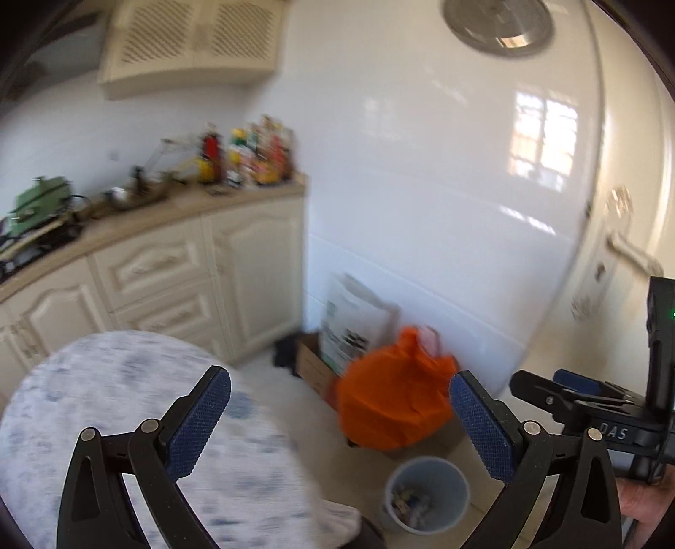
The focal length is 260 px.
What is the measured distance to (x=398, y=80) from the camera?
1.783 ft

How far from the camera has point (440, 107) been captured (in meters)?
0.506

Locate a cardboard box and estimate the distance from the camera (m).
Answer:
[313,368], 1.037 m

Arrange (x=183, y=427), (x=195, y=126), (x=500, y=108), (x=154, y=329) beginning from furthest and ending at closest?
1. (x=195, y=126)
2. (x=154, y=329)
3. (x=500, y=108)
4. (x=183, y=427)

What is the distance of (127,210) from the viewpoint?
0.687 m

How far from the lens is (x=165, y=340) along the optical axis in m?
0.327

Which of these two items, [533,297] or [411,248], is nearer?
[533,297]

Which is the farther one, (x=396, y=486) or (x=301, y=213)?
(x=301, y=213)

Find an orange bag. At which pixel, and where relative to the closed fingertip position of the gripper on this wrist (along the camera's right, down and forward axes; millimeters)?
(392, 406), offset (147, 269, 531)

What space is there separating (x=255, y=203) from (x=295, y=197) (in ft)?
0.571

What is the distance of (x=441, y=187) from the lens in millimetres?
600

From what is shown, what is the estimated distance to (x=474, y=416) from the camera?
0.085m

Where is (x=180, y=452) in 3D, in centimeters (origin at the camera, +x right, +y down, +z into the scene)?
(-5.2, 5.2, 6.3)

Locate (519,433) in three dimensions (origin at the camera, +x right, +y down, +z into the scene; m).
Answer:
(0.059, 0.046, 0.061)

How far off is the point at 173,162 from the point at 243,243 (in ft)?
2.159

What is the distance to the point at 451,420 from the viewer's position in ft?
2.667

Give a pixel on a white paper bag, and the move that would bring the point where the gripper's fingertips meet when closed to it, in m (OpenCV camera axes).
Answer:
(355, 320), offset (0.053, 0.050, 0.716)

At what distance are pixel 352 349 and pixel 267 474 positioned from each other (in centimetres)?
69.1

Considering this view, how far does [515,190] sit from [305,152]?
2.496 ft

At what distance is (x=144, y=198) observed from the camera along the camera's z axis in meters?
0.694

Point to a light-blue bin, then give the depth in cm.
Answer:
(425, 493), 65.5 cm
